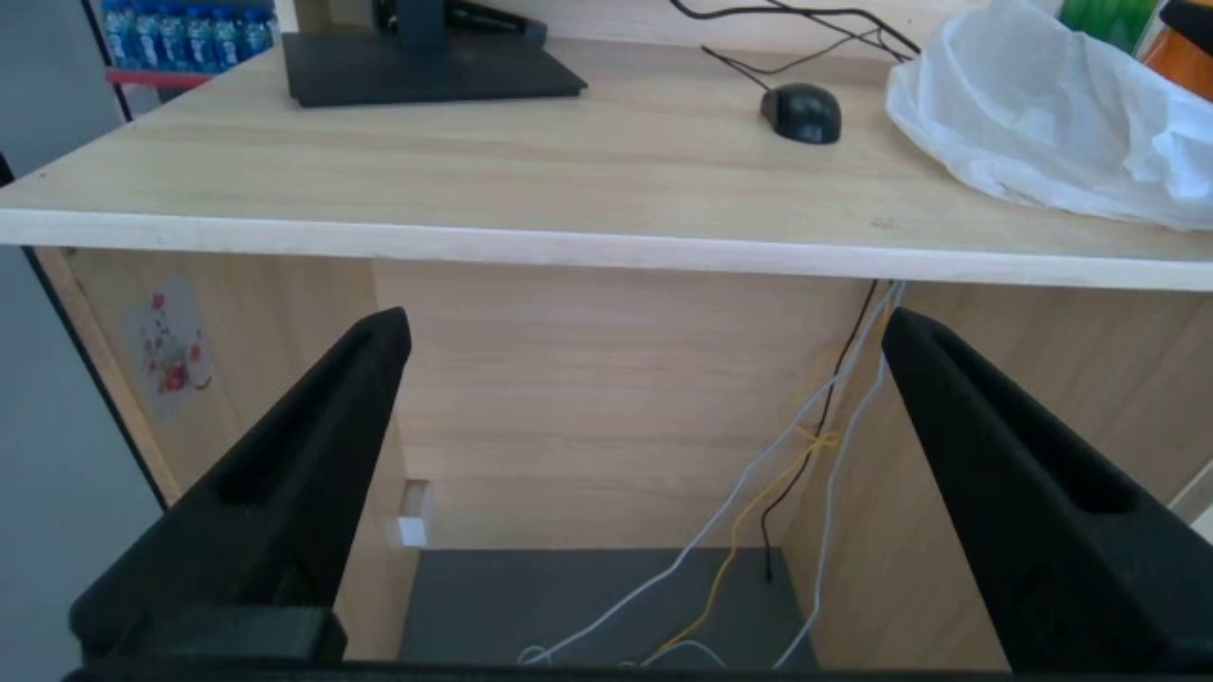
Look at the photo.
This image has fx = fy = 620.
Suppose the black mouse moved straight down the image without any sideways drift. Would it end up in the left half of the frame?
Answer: no
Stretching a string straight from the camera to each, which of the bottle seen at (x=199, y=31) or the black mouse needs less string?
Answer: the black mouse
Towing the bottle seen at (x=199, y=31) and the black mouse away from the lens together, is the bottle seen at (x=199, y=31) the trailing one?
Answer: no
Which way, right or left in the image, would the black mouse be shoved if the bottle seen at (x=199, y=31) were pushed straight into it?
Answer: right
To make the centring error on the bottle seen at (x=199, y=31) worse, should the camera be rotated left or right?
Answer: right
